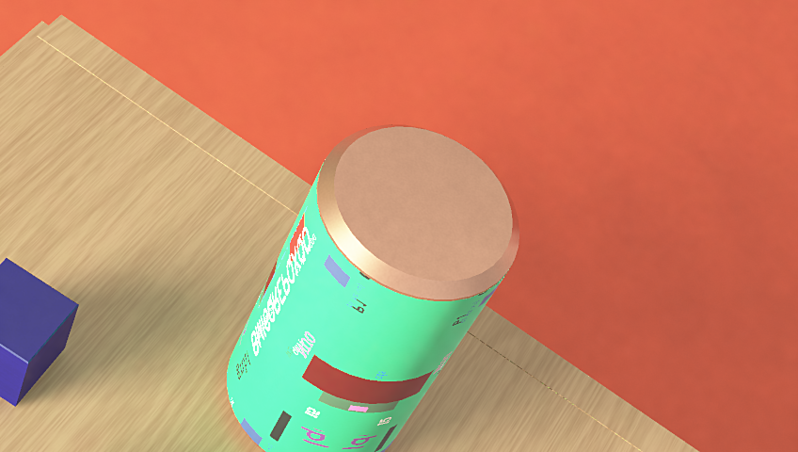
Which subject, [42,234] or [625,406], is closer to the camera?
[42,234]

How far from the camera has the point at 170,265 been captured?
24.04 inches

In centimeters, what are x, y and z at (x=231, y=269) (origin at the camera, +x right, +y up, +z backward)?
(-6.3, -1.6, -61.8)

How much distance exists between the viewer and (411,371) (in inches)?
20.69

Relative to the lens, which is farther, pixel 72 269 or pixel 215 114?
pixel 215 114

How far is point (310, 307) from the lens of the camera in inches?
20.20

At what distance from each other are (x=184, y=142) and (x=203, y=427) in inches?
4.96

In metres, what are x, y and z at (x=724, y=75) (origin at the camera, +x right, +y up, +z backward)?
(0.231, 0.107, -1.173)

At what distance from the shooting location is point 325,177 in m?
0.501

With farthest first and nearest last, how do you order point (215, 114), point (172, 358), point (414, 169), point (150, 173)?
point (215, 114) → point (150, 173) → point (172, 358) → point (414, 169)

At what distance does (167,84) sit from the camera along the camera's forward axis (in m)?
0.999

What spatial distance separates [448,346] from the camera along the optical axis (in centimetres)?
52.3

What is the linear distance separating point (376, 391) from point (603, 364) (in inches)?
18.58

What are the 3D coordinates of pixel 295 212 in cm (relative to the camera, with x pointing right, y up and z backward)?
(-4.1, 0.5, -64.3)

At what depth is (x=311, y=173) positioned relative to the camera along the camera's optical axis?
0.996 m

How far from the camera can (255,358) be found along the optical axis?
0.553m

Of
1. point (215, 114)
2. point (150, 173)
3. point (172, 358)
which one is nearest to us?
point (172, 358)

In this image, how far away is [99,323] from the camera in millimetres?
586

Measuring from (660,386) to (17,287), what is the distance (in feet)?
1.734

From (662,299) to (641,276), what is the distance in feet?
0.065

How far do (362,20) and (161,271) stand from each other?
0.506 m

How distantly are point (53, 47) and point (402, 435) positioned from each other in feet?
0.682
